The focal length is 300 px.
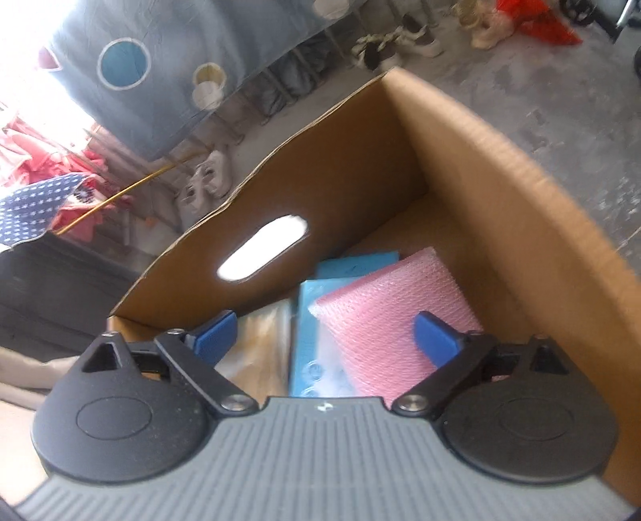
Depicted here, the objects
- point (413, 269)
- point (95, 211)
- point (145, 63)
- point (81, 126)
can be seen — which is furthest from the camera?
point (95, 211)

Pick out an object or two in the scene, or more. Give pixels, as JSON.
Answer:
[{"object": "cardboard box", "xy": [521, 225]}, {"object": "pink bubble-wrap pouch", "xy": [397, 309]}]

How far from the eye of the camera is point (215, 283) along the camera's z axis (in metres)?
0.204

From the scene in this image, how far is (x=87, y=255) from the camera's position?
695mm

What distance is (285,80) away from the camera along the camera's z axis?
1.071 m

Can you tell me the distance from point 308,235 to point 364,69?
3.493 feet

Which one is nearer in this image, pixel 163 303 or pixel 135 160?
pixel 163 303

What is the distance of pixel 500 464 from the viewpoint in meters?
0.036

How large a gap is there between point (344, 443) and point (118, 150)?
58.71 inches

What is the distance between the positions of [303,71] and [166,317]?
3.733 ft

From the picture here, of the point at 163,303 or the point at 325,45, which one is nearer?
the point at 163,303

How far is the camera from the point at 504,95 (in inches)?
26.97

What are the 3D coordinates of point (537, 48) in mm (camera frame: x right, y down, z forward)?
(748, -708, 670)

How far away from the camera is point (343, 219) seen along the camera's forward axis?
0.667 ft

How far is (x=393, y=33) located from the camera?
2.851ft

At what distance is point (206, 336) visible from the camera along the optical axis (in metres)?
0.090

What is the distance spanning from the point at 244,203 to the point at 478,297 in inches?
6.07

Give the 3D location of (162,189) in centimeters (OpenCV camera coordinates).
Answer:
(-79.0, -28.9, 128.1)
